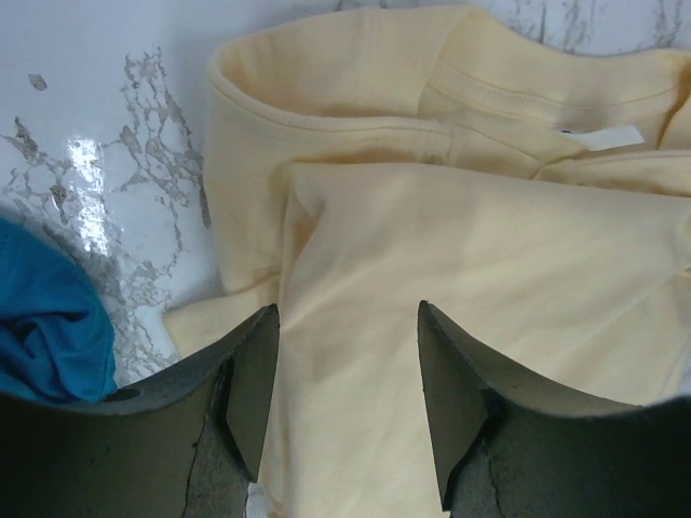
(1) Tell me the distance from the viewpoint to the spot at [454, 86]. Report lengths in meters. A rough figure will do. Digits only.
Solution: 0.17
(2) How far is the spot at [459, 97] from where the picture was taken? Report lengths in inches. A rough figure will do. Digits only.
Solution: 7
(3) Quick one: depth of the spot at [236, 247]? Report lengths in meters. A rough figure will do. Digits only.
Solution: 0.16
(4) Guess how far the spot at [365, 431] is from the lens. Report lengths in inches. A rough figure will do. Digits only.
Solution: 8
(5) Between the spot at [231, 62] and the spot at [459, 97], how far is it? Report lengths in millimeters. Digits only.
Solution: 92
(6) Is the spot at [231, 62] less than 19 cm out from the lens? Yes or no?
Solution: Yes
